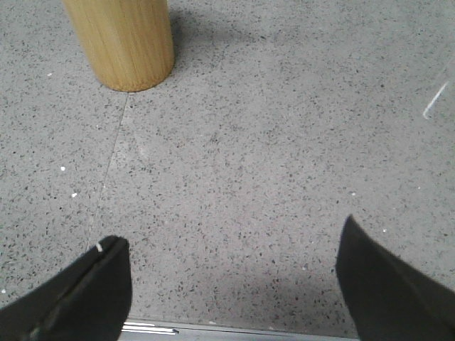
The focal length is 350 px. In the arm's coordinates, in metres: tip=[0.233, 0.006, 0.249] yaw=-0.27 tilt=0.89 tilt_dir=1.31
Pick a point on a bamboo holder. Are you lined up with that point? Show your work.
Bamboo holder: pixel (124, 35)
Where the gripper would land if it went straight down: (237, 315)
Offset right in the image ≈ -0.081 m
Offset up in the image ≈ 0.194 m
Image right, in the arm's axes = (cos(yaw), sin(yaw)) = (cos(-0.27), sin(-0.27)) = (0.964, -0.267)
Image up, in the arm's axes = (-sin(yaw), cos(yaw)) = (0.267, 0.964)
Move = offset right × image right + offset up × image up = -0.081 × (0.964, -0.267) + 0.194 × (0.267, 0.964) = (-0.026, 0.209) m
New position = tip + move = (0.233, 0.006) + (-0.026, 0.209) = (0.207, 0.215) m
Length of the move = √((-0.026)² + 0.209²) = 0.211 m
Lined up (within 0.02 m)? 0.211 ≥ 0.02, so no
